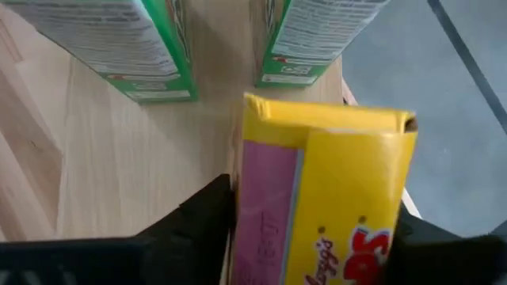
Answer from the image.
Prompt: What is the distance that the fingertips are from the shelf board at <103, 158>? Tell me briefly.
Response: Close to 4.9 inches.

